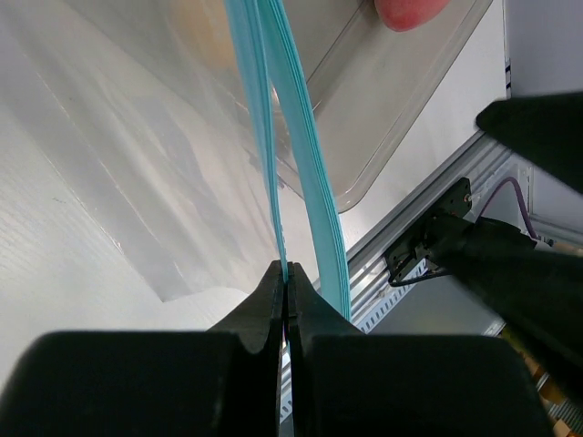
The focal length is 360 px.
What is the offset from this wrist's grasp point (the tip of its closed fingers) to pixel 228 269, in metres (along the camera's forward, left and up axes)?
(0.232, 0.067, -0.031)

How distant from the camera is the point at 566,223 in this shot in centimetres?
72.3

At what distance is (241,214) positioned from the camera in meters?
0.368

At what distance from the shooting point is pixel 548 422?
0.093 ft

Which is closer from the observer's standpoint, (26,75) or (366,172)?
(26,75)

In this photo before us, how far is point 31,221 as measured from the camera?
266 mm

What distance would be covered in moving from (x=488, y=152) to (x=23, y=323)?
66.6 cm

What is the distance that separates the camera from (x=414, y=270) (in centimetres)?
58.1

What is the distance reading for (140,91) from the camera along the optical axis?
0.911 feet

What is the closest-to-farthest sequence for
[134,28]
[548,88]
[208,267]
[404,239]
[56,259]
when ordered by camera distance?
[134,28]
[56,259]
[208,267]
[404,239]
[548,88]

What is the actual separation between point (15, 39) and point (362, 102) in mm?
316

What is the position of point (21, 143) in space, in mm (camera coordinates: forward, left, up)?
(247, 191, 55)

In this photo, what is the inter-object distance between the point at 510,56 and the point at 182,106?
23.26 inches

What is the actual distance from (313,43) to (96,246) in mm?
276

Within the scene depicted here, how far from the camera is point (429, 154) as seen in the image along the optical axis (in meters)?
0.512

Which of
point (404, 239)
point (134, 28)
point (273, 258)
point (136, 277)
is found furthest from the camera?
point (404, 239)

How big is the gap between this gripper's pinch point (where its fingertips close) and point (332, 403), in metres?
0.117

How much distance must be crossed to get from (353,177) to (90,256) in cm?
23.8

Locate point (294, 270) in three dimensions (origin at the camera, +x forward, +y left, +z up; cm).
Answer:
(12.6, -0.1, -1.7)

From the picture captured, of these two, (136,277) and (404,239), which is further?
(404,239)

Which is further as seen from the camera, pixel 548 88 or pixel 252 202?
pixel 548 88

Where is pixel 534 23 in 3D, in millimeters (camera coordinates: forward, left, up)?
(549, -377, 311)

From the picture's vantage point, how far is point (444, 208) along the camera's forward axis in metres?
0.561

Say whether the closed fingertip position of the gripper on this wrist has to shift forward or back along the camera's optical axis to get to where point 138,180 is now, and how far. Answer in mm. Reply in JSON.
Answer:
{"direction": "forward", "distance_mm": 150}

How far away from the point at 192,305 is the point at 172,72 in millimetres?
226

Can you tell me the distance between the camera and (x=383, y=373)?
3.1 cm

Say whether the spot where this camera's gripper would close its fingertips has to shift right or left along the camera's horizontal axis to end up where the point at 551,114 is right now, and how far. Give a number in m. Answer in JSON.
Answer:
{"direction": "right", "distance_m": 0.098}
